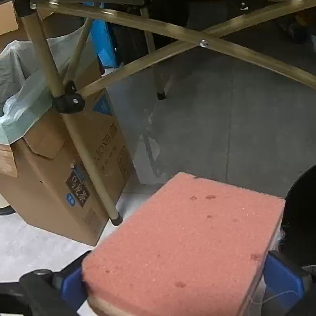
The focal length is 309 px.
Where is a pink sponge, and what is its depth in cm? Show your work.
Position in the image: (186, 255)
Endpoints: (101, 243), (262, 276)
Apparent size = sqrt((262 - 101)**2 + (276 - 243)**2) = 164 px
Physical size ~ 7.1 cm
Distance = focal length * physical size / apparent size = 309 * 7.1 / 164 = 13.4 cm
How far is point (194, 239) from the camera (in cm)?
13.6
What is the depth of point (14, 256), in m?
0.61
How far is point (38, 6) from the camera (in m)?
0.27
